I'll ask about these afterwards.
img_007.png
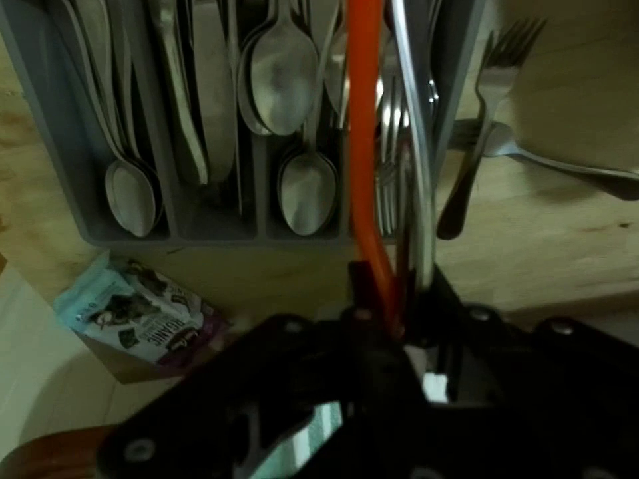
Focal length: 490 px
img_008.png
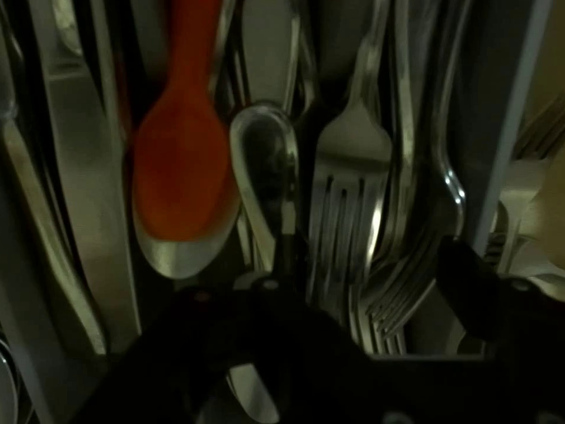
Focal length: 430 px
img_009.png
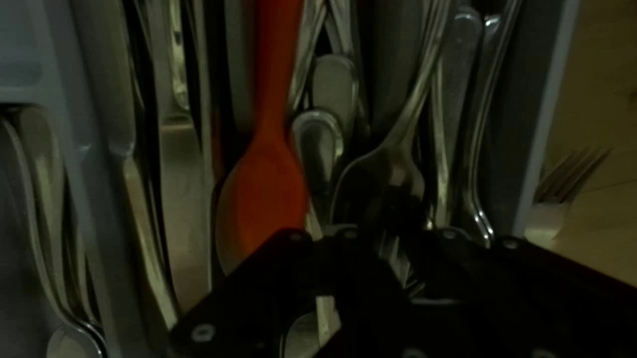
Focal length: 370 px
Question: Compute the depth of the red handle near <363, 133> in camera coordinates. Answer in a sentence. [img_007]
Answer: From where the picture was taken, the red handle near <363, 133> is about 149 mm away.

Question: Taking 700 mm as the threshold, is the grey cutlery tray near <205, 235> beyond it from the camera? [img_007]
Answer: No

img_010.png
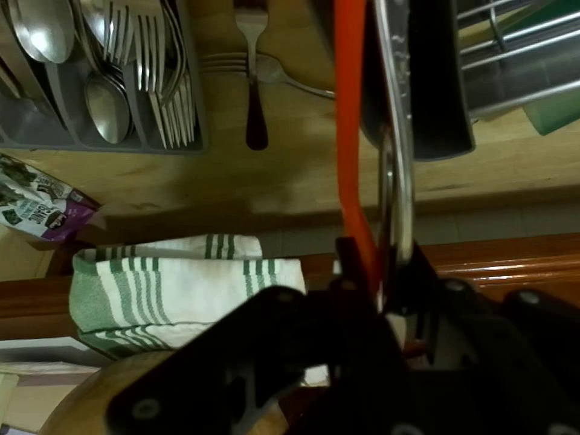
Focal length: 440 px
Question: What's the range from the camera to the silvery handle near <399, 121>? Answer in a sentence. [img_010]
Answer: Measured from the camera, the silvery handle near <399, 121> is 127 mm away.

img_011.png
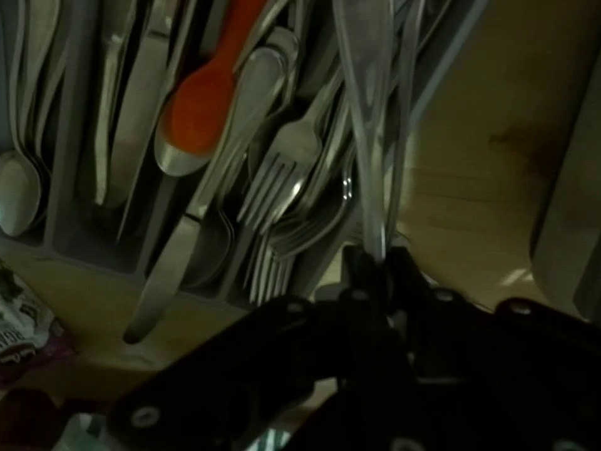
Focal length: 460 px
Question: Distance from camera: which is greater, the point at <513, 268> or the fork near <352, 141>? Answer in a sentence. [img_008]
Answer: Of the point at <513, 268> and the fork near <352, 141>, the one farther from the camera is the point at <513, 268>.

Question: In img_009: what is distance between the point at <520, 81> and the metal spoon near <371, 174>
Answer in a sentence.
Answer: The direct distance between the point at <520, 81> and the metal spoon near <371, 174> works out to 74 mm.

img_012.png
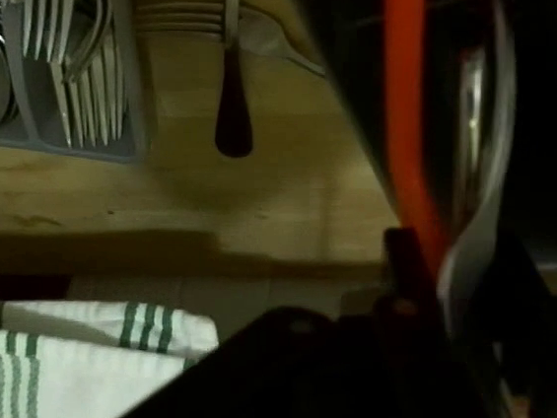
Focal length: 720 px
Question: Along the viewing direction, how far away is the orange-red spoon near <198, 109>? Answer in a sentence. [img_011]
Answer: The estimated depth of the orange-red spoon near <198, 109> from the camera is 269 mm.

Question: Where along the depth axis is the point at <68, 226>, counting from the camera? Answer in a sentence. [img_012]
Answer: The distance between the lens and the point at <68, 226> is 552 mm.

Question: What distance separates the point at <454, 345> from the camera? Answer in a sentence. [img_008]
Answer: The distance from the camera to the point at <454, 345> is 205 mm.

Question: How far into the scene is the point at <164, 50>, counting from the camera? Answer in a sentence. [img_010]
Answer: The point at <164, 50> sits 334 mm from the camera.

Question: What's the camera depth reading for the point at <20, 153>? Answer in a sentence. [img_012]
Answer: Judging by eye, the point at <20, 153> is 480 mm from the camera.

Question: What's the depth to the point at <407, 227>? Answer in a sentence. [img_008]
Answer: The range from the camera to the point at <407, 227> is 193 mm.

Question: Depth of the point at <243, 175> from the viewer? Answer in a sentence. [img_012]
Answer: The estimated depth of the point at <243, 175> from the camera is 472 mm.

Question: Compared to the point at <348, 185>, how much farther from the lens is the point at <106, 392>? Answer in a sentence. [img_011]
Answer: The depth of the point at <106, 392> exceeds that of the point at <348, 185> by 172 mm.

